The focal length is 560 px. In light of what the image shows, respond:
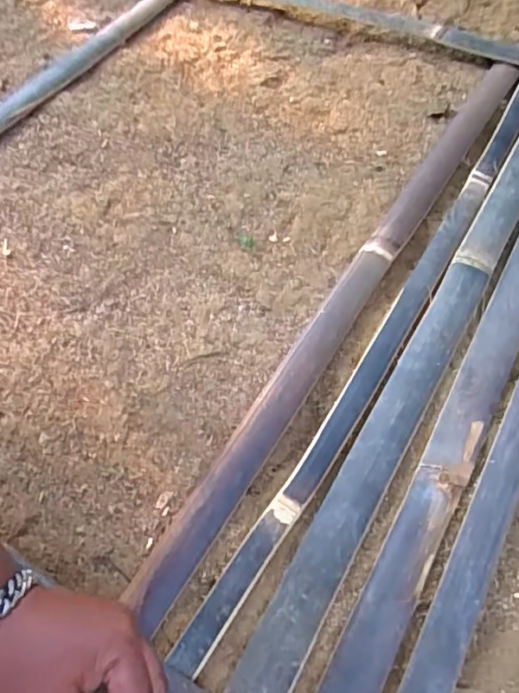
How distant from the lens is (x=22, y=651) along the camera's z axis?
0.319 meters

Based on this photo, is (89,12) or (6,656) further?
(89,12)

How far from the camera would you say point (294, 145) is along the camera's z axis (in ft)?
2.446

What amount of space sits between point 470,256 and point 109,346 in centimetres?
39.2

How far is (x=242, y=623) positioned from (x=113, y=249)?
1.396 feet

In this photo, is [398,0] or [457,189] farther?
[398,0]

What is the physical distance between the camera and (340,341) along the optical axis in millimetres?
564

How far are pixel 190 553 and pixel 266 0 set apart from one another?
83.9 centimetres

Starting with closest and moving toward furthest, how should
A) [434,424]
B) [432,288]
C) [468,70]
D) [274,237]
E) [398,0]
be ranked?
[434,424] < [432,288] < [274,237] < [468,70] < [398,0]

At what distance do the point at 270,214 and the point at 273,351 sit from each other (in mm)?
189

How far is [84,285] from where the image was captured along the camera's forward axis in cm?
63.6

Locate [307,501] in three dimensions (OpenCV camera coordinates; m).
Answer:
(0.042, 0.136, 0.480)

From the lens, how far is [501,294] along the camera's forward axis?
56.9cm

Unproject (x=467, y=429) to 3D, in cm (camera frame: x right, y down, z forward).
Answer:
(19.0, 7.6, 49.7)

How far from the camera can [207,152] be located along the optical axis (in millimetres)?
750

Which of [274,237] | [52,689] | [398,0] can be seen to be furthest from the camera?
[398,0]

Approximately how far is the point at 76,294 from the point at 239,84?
41.1cm

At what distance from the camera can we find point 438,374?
1.738 ft

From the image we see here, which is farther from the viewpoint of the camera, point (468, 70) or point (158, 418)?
point (468, 70)

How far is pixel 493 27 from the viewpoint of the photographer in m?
0.838

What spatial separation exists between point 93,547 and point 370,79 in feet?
2.302

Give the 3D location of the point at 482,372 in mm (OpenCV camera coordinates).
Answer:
(213, 25, 522)

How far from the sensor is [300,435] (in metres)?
0.532
